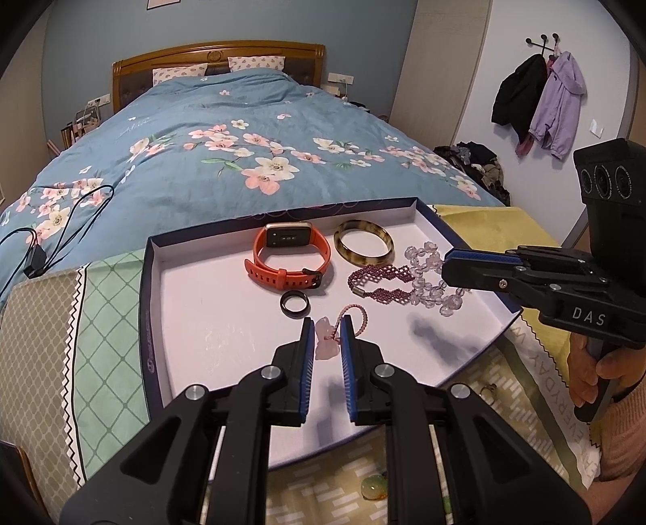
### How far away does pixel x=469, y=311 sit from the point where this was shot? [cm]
Approximately 21.2 cm.

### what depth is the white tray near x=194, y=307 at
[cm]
Approximately 16.9 cm.

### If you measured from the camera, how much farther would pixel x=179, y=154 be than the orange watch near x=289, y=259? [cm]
Approximately 20.5 cm.

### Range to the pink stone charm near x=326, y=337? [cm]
Approximately 12.5 cm.

